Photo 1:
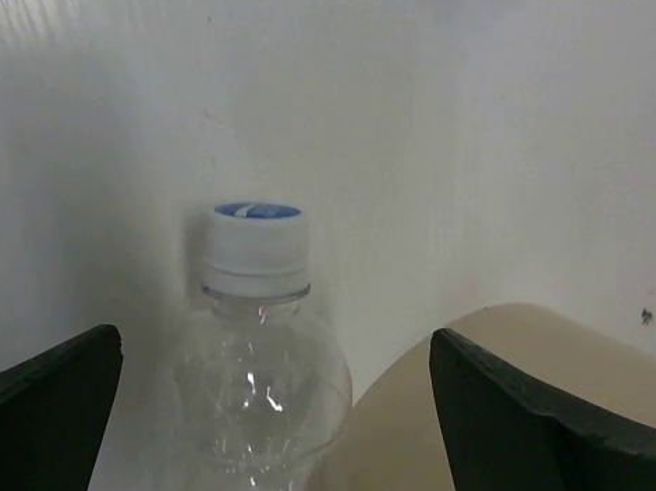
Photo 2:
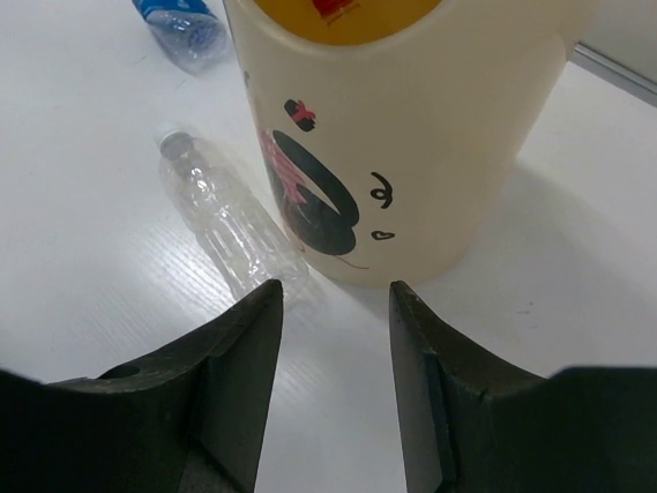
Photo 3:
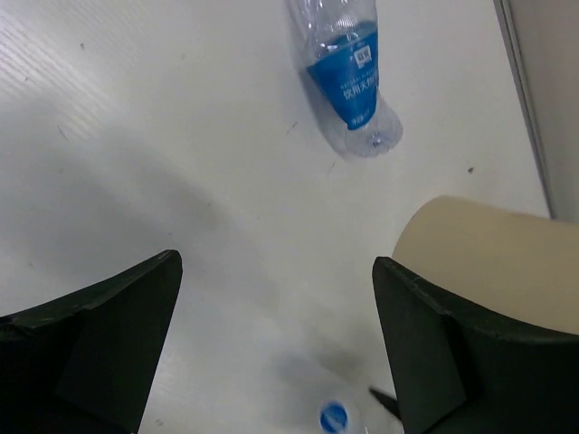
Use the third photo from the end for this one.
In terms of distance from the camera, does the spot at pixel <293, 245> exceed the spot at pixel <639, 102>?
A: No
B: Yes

A: No

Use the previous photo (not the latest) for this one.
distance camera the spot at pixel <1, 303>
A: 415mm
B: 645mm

A: 415mm

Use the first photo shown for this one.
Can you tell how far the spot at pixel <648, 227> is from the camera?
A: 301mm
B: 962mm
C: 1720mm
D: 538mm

A: 301mm

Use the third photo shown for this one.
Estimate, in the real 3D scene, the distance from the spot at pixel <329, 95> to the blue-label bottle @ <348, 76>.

22mm

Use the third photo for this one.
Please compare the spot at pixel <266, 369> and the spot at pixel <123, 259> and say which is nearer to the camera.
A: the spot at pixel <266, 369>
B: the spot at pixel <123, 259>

B: the spot at pixel <123, 259>

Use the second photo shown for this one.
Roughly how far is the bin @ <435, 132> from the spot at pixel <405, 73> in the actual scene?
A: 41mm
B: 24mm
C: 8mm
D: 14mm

A: 41mm

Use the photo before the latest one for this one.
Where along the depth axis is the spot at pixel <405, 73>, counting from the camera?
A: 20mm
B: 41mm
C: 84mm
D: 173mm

D: 173mm

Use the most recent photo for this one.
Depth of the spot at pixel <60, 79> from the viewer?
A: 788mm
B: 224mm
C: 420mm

B: 224mm

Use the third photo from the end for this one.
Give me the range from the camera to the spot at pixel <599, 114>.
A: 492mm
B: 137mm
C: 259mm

C: 259mm

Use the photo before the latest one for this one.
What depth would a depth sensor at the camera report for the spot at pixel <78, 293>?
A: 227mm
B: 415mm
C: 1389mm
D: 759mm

B: 415mm

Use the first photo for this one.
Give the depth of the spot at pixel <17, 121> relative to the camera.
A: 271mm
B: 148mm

B: 148mm

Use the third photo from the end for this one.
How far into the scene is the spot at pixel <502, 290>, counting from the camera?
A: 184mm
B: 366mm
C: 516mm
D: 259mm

D: 259mm

